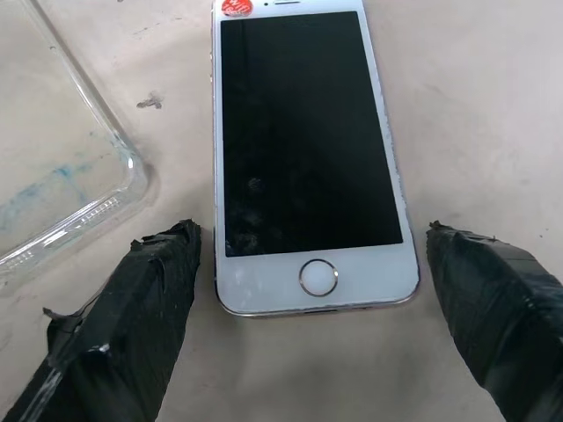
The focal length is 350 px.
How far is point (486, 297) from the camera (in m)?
0.069
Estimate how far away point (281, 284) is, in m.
0.092
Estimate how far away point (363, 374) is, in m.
0.091
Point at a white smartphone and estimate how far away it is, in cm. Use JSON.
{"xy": [313, 236], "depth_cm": 9.6}
